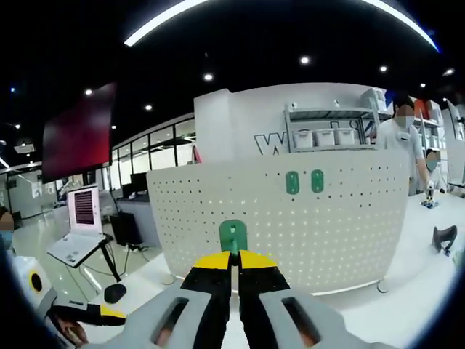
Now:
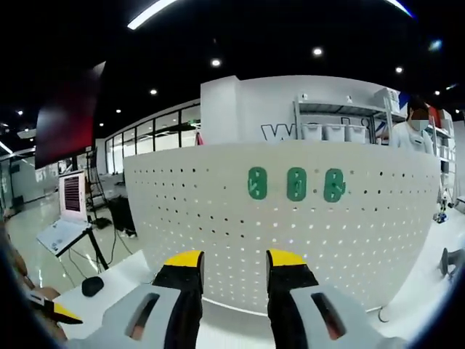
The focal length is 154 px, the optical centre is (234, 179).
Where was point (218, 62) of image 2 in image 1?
[210, 77]
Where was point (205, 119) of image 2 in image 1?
[200, 133]
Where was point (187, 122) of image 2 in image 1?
[181, 136]
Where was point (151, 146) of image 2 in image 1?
[147, 161]
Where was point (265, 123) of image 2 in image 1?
[258, 133]
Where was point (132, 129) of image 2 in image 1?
[127, 145]
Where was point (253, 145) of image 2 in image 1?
[261, 159]
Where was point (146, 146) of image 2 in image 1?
[141, 161]
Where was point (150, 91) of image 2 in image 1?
[145, 107]
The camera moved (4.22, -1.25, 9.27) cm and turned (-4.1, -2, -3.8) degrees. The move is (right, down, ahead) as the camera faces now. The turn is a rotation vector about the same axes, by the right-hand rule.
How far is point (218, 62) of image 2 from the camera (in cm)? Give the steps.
Match in image 1: (210, 77)
Lens distortion: too large to triangulate
Depth by eye ≈ 190.2 cm
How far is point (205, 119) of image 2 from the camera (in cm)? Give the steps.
Match in image 1: (200, 133)
Lens distortion: too large to triangulate
Depth by eye ≈ 258.7 cm
